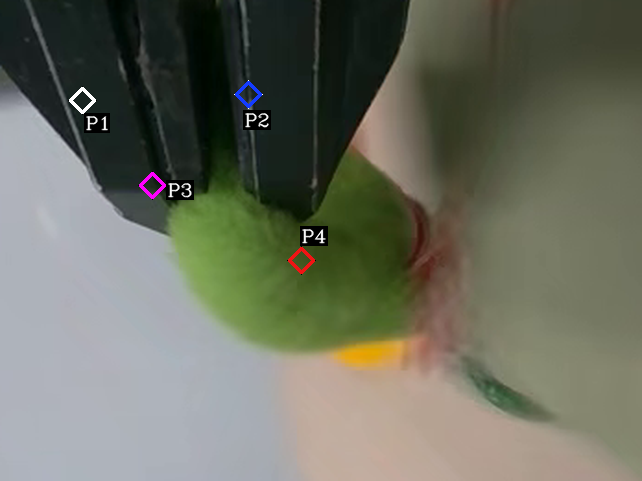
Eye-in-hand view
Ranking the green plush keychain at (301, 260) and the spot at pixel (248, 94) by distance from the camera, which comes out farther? the green plush keychain at (301, 260)
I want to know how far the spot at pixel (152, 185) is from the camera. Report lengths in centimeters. 7.2 centimetres
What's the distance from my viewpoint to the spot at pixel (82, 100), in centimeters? 6.7 centimetres
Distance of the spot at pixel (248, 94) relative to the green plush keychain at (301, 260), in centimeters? 2.5 centimetres
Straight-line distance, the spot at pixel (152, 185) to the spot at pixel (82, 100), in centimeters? 1.0 centimetres
